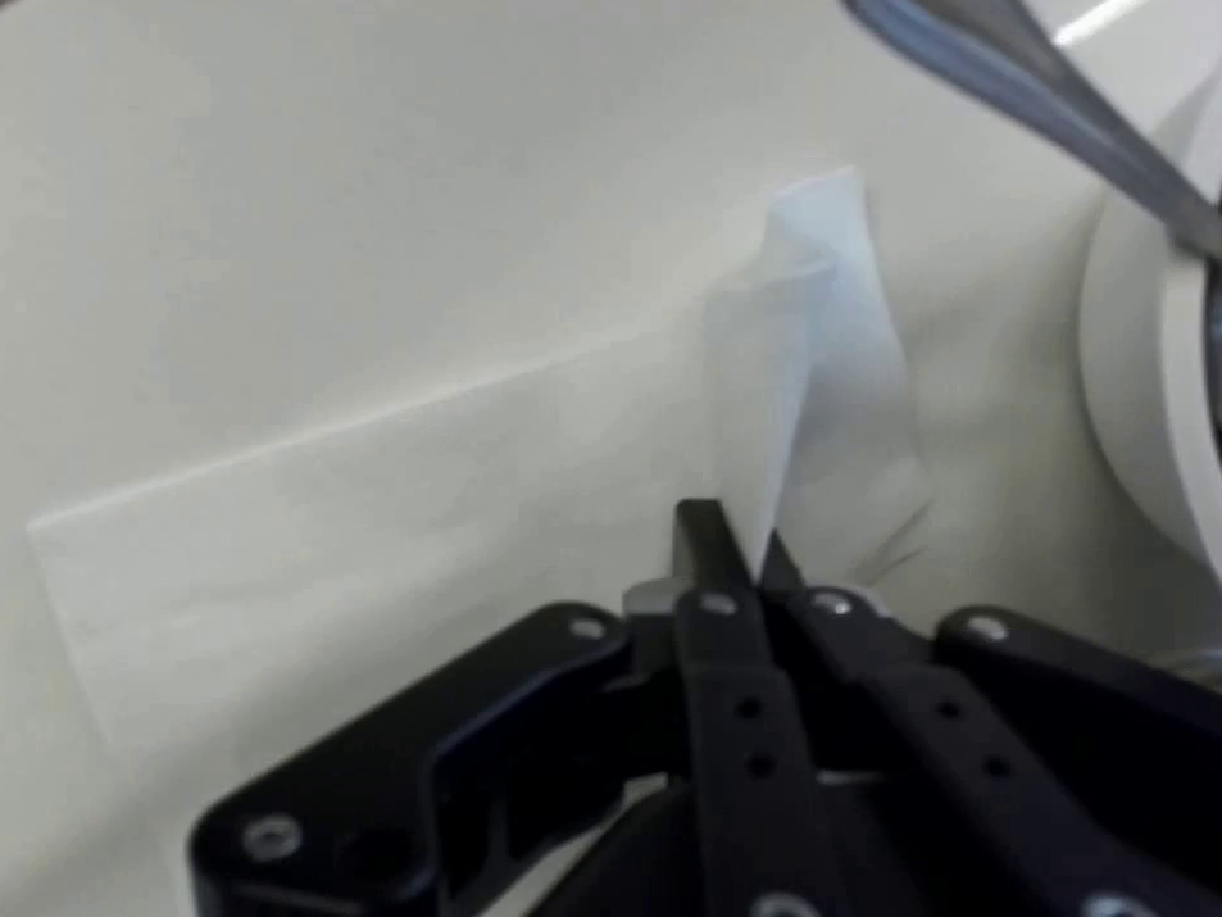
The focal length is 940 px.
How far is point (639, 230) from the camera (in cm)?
18.1
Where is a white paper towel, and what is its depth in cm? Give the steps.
Position in the image: (273, 581)
Edges: (92, 704), (900, 350)
Apparent size = √((900 - 92)² + (704 - 350)²) = 882 px
Actual size ≈ 17.0 cm
Depth = focal length × actual size / apparent size = 940 × 17.0 / 882 = 18.1 cm
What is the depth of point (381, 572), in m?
0.177
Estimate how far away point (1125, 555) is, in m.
0.212
